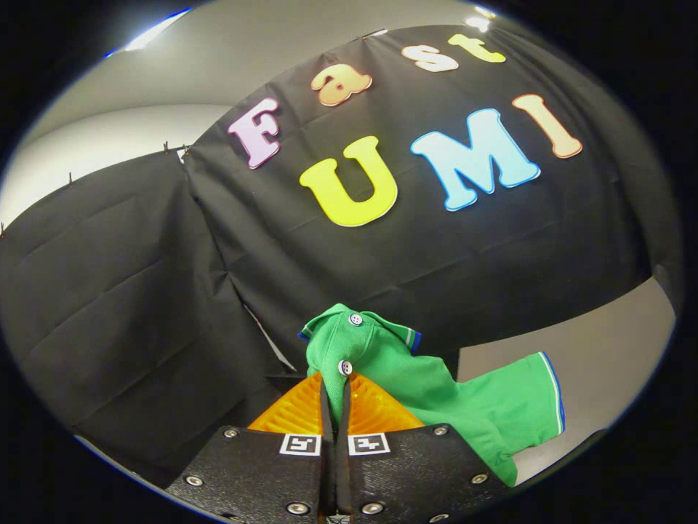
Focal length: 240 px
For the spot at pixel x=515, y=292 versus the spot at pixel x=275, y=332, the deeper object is the spot at pixel x=275, y=332.
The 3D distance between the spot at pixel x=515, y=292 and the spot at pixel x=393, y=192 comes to 23.5 in.
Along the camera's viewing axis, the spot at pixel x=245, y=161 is 34.6 in out.
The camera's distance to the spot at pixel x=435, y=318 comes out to 32.9 in.
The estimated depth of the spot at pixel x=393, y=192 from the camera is 30.8 in.
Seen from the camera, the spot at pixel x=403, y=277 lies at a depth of 33.2 in.
